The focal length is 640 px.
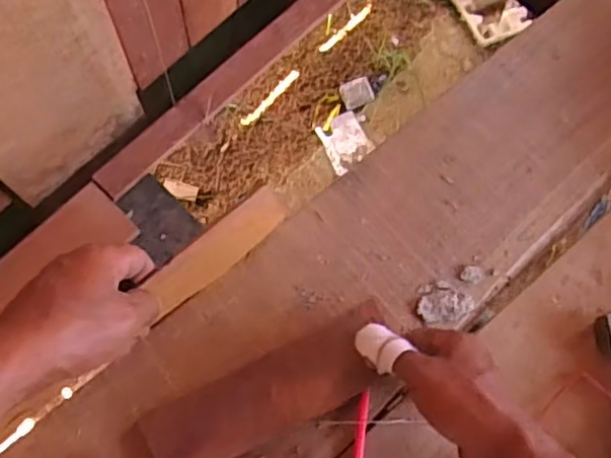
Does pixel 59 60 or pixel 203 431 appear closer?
pixel 59 60

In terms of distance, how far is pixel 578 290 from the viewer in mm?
591

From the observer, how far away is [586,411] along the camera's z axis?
55.2cm

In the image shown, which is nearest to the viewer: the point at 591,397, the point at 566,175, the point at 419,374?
the point at 419,374

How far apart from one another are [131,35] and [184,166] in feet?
3.30

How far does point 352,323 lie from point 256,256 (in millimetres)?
106

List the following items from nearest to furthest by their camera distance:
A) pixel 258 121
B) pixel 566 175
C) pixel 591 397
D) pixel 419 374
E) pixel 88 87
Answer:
pixel 419 374 < pixel 88 87 < pixel 591 397 < pixel 566 175 < pixel 258 121

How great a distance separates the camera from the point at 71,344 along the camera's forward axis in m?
0.36

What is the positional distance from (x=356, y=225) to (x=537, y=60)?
25.5 cm

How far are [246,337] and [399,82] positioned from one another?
3.693ft

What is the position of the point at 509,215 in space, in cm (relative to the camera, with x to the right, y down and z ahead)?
(19.0, -1.3, 60.7)

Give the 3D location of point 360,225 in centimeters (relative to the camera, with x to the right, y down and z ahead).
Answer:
(5.0, -0.3, 59.6)

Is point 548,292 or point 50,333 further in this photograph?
point 548,292

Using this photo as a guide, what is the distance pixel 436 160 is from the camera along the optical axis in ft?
2.01

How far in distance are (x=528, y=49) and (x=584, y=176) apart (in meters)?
0.14

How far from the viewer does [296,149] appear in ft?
5.12

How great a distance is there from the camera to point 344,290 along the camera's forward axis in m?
0.58

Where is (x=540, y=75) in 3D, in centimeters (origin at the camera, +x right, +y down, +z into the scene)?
(23.4, -15.3, 65.1)

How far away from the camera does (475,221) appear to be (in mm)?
604

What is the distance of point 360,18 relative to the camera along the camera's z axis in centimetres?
166.5

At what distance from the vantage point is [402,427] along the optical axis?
54.8 cm

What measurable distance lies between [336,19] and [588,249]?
1.20 meters

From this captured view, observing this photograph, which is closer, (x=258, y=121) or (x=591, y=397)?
(x=591, y=397)
